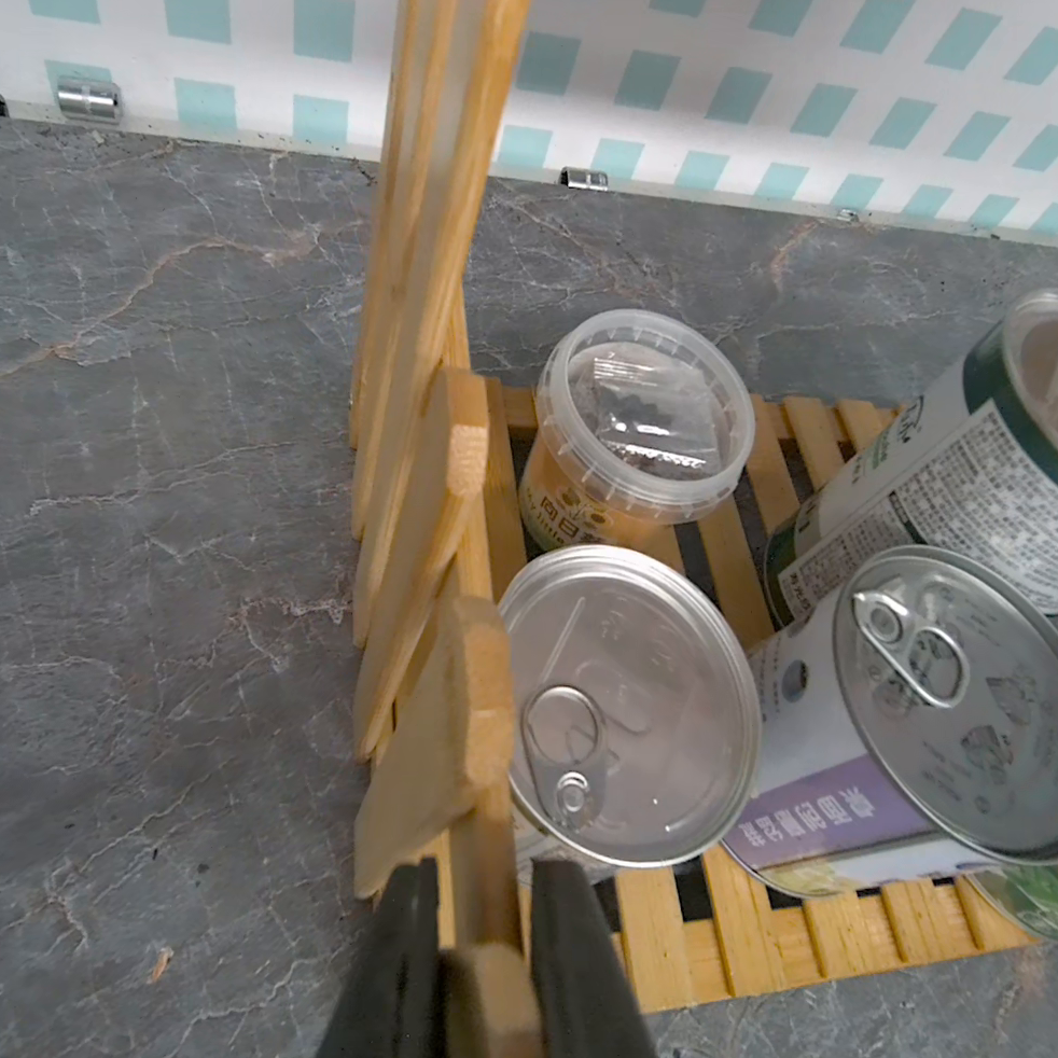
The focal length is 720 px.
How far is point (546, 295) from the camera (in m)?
0.362
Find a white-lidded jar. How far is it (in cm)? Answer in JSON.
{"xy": [644, 437], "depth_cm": 22.5}
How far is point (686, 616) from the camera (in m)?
0.193
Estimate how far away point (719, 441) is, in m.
0.230
